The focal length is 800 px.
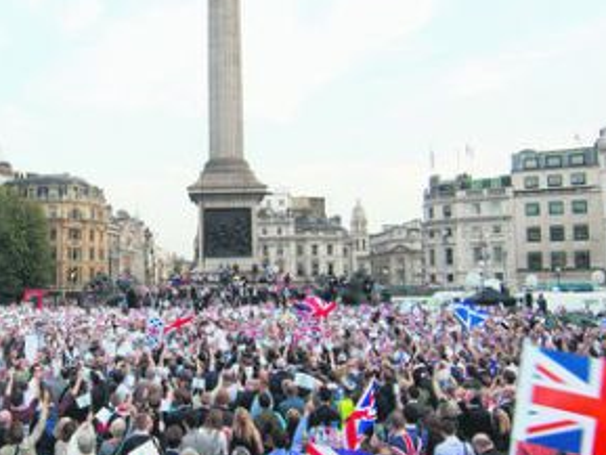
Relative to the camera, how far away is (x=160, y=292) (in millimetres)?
50669

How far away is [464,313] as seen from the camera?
22406 millimetres

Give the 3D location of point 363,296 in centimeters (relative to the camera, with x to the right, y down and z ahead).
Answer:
(346, 424, 5053)

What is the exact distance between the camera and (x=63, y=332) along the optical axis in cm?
2613

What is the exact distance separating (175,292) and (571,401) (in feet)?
152

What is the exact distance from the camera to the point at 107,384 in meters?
14.2

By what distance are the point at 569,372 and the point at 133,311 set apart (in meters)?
38.1

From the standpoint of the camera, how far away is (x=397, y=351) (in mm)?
21054

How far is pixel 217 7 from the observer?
57906 mm

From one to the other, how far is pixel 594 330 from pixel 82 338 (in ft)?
61.4

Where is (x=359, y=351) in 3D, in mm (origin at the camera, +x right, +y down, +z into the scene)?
(1290, 3014, 20129)

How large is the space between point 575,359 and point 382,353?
52.4 ft

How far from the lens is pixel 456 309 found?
76.5ft

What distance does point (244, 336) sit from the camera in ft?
81.4

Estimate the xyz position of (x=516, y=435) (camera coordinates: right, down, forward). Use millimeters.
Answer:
(1063, 1071, 4412)

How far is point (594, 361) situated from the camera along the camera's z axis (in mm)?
4719
